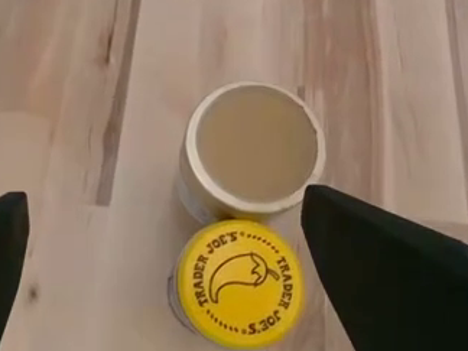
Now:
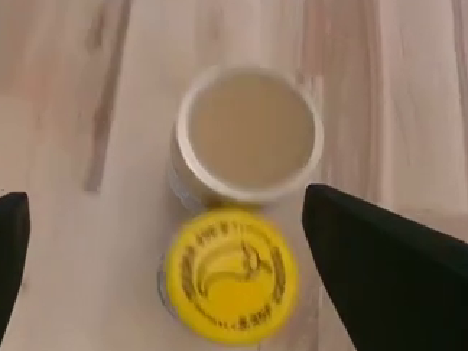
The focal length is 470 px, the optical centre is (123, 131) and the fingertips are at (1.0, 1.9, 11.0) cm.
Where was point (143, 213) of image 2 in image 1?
[152, 224]
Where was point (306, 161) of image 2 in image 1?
[310, 172]
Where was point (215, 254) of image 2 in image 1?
[225, 263]
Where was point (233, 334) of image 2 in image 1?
[242, 338]
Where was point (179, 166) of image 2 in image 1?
[189, 180]
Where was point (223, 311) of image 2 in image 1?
[233, 316]
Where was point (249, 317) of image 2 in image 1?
[258, 322]
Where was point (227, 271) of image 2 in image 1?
[236, 279]
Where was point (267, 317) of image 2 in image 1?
[276, 321]
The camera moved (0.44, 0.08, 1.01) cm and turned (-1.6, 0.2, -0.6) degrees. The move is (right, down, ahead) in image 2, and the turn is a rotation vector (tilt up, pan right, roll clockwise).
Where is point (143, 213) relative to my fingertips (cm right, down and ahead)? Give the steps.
Match in image 1: (152, 224)
Lens distortion: small
Without the rotation = (152, 224) rotated by (1.6, -0.2, 0.6) degrees = (149, 211)
Shift in x = 149 − 143 = 6 px, too small to triangulate
Depth by eye ≈ 28.8 cm
Right of the camera = (x − centre x) × depth ÷ focal length = (143 − 123) × 28.8 ÷ 470 = 1.2 cm
Down from the camera = (y − centre y) × depth ÷ focal length = (213 − 131) × 28.8 ÷ 470 = 5.0 cm
From the fingertips = (right, down, depth) − fingertips = (1.2, 5.0, 28.8) − (1.0, 1.9, 11.0) = (0.2, 3.1, 17.8) cm
Between the fingers? no
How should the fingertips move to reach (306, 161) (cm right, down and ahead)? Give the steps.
Match in image 1: (310, 172)
Lens distortion: small
Without the rotation = (310, 172) rotated by (1.6, -0.2, 0.6) degrees = (307, 161)
Shift in x = 307 − 306 = 1 px, too small to triangulate
Depth by eye ≈ 18.1 cm
Right of the camera = (x − centre x) × depth ÷ focal length = (306 − 123) × 18.1 ÷ 470 = 7.0 cm
Down from the camera = (y − centre y) × depth ÷ focal length = (161 − 131) × 18.1 ÷ 470 = 1.2 cm
From the fingertips = (right, down, depth) − fingertips = (7.0, 1.2, 18.1) − (1.0, 1.9, 11.0) = (6.0, -0.7, 7.1) cm
Between the fingers? no
